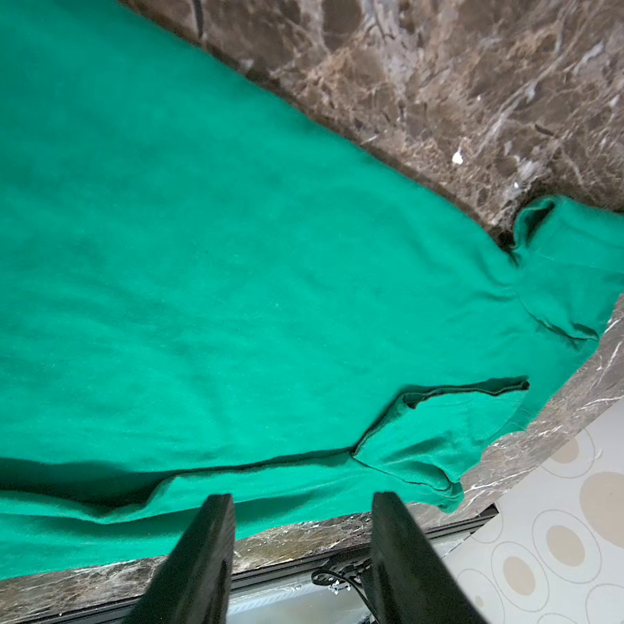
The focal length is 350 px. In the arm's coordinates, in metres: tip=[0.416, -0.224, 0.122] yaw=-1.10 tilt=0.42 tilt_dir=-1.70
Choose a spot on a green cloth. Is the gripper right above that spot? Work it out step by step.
Green cloth: pixel (140, 302)
Spot straight below the gripper: (227, 288)
Error right in the image ≈ -0.039 m
Error up in the image ≈ 0.002 m
Image right, in the arm's axes = (cos(yaw), sin(yaw)) = (cos(-1.10), sin(-1.10)) = (0.454, -0.891)
Image up, in the arm's axes = (-sin(yaw), cos(yaw)) = (0.891, 0.454)
Move = error right × image right + error up × image up = -0.039 × (0.454, -0.891) + 0.002 × (0.891, 0.454) = (-0.016, 0.036) m
Target = tip + move = (0.416, -0.224) + (-0.016, 0.036) = (0.400, -0.188) m
Distance to move = √((-0.016)² + 0.036²) = 0.039 m
Lined up (within 0.02 m)? 0.039 ≥ 0.02, so no
